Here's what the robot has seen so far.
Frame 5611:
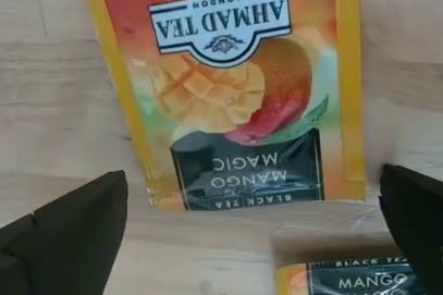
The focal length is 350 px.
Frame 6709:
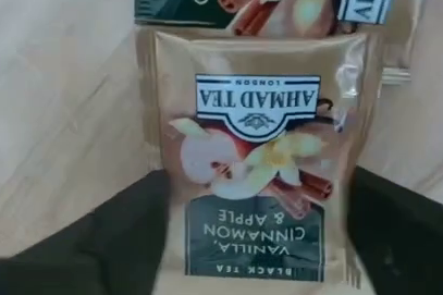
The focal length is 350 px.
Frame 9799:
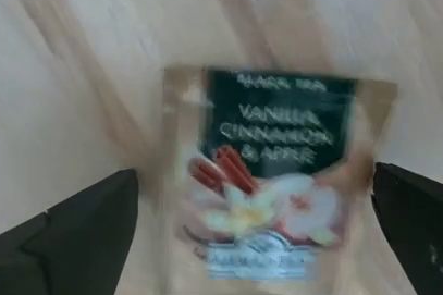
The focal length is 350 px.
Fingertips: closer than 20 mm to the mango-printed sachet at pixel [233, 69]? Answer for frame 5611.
No.
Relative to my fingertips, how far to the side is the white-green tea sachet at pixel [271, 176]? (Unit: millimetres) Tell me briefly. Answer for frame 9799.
5 mm to the right, roughly.
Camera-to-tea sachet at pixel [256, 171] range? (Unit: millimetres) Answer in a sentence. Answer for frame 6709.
The camera is 86 mm from the tea sachet at pixel [256, 171].
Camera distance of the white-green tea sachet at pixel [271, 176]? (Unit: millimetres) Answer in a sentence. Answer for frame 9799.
Its depth is about 99 mm.
